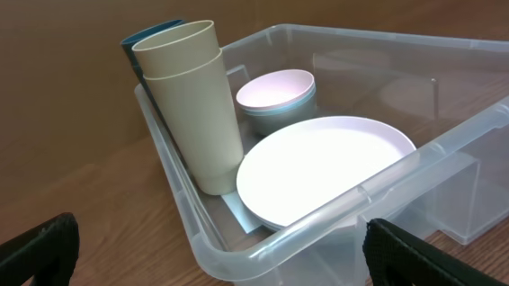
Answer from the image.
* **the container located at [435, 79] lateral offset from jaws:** 21 centimeters to the right
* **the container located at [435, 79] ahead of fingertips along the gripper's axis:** 20 centimeters
